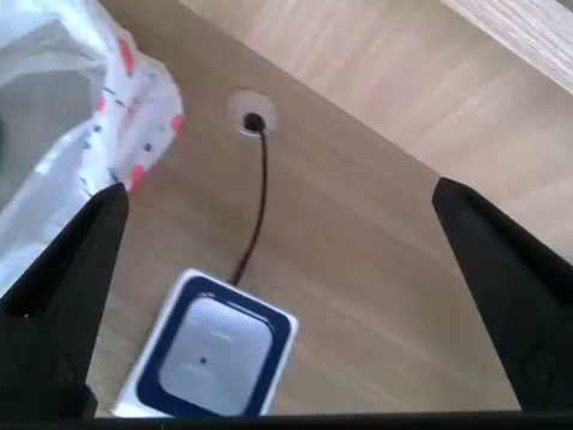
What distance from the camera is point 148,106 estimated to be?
343 millimetres

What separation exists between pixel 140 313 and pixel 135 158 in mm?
133

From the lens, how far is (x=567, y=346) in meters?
0.077

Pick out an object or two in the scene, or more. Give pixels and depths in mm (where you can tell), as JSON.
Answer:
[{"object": "bag", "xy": [130, 108], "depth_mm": 319}, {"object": "scanner", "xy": [207, 357]}]

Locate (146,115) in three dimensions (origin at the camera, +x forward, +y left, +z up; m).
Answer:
(0.341, 0.127, 0.091)

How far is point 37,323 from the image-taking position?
6.8 cm

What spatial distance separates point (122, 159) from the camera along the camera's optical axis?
0.316m

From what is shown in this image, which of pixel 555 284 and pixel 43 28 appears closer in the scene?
pixel 555 284

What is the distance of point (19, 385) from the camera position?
0.058m

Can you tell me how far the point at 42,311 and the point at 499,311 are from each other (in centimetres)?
10.0

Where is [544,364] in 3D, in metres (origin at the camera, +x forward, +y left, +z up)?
(0.082, -0.051, -0.030)

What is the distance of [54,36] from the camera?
33.1 centimetres

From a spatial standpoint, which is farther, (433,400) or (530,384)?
(433,400)

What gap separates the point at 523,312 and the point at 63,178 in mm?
295

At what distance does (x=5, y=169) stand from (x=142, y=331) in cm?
17.5

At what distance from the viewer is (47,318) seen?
0.228ft

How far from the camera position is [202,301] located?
306mm
